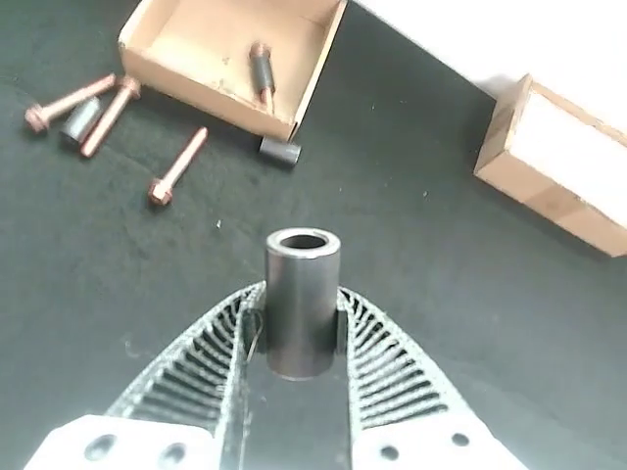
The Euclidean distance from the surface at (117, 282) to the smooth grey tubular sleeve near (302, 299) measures 10 inches.
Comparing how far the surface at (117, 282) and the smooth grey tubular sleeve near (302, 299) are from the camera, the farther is the surface at (117, 282).
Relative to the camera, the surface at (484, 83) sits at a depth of 20 inches.
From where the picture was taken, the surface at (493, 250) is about 17 inches away.
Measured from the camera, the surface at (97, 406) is 12 inches away.
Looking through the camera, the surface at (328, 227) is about 15 inches away.
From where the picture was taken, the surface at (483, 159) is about 18 inches away.
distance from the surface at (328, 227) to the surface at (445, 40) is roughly 11 inches
